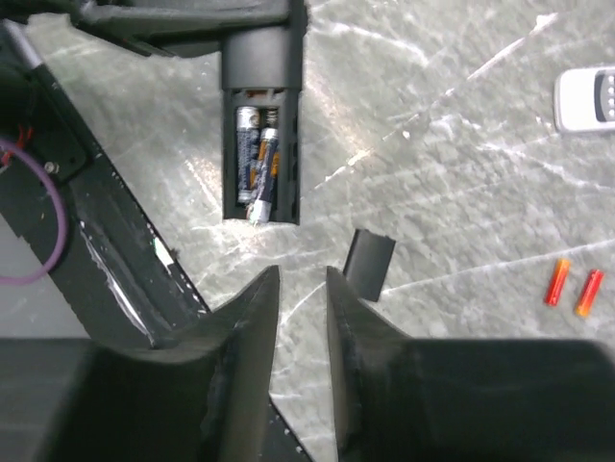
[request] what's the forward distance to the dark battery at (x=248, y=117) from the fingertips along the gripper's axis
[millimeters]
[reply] 66 mm
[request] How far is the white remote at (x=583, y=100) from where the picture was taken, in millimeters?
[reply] 329 mm
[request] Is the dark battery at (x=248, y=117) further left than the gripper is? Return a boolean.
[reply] true
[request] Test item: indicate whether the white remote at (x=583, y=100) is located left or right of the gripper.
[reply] right
